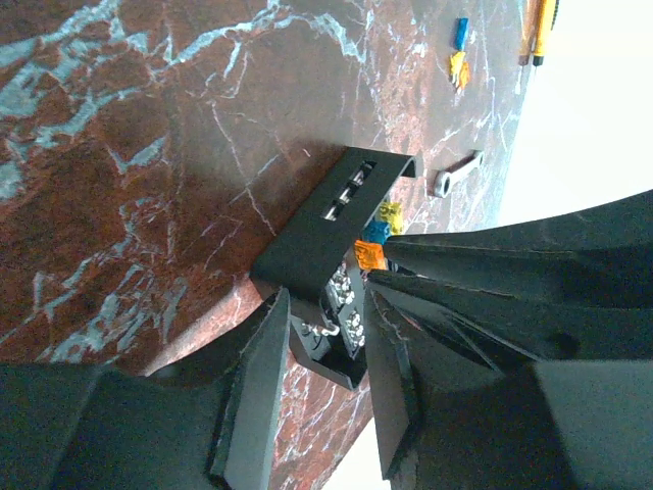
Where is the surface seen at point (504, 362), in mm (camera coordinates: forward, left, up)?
(114, -51, -34)

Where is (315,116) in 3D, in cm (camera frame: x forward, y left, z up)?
(16.4, 0.5, 5.3)

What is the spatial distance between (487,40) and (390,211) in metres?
0.264

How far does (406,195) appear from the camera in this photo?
0.278 metres

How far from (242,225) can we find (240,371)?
0.078m

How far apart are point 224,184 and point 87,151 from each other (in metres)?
0.045

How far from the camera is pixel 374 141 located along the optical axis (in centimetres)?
21.6

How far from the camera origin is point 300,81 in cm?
15.0

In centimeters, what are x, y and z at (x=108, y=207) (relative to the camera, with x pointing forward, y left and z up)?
(10.0, 5.5, 1.0)

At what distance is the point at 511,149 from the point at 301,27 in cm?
57.5

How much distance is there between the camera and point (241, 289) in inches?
6.03

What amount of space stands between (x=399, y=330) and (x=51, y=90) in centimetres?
9.4

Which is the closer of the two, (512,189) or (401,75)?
(401,75)

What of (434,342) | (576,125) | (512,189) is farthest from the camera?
(512,189)

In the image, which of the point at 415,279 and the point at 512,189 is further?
the point at 512,189

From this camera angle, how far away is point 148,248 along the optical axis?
4.46 inches

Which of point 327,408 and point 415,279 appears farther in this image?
point 327,408

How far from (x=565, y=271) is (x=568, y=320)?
23 millimetres

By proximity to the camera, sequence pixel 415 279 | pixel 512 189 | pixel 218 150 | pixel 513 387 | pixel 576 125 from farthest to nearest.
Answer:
pixel 512 189 > pixel 576 125 > pixel 415 279 > pixel 218 150 > pixel 513 387

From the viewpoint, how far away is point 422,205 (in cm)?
31.6

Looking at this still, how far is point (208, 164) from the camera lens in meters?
0.124

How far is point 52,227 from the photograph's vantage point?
90 mm

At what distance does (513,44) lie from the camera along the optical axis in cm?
44.3
